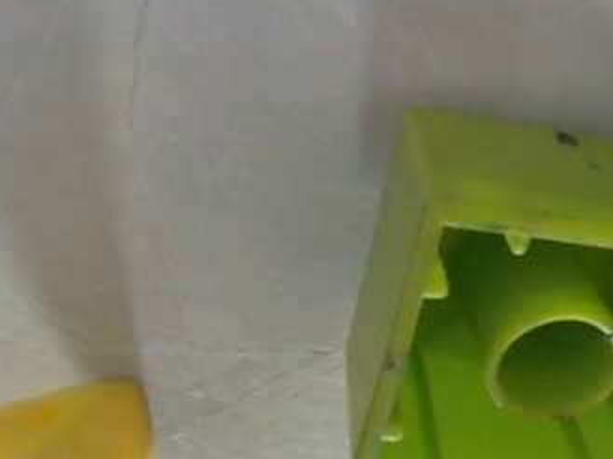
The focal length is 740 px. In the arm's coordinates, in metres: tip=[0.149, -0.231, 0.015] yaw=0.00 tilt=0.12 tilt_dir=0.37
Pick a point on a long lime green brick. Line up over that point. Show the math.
Long lime green brick: at (567, 291)
Going straight down, the gripper lands at: (396, 400)
Error right in the image ≈ 0.012 m
Error up in the image ≈ 0.030 m
Image right, in the arm's axes = (cos(yaw), sin(yaw)) = (cos(0.00), sin(0.00)) = (1.000, 0.000)
Image up, in the arm's axes = (-sin(yaw), cos(yaw)) = (0.000, 1.000)
Move = error right × image right + error up × image up = 0.012 × (1.000, 0.000) + 0.030 × (0.000, 1.000) = (0.012, 0.030) m
Goal = tip + move = (0.149, -0.231) + (0.012, 0.030) = (0.161, -0.201) m
Length of the move = √(0.012² + 0.030²) = 0.032 m
Lined up before moving (within 0.02 m)? 0.032 ≥ 0.02, so no
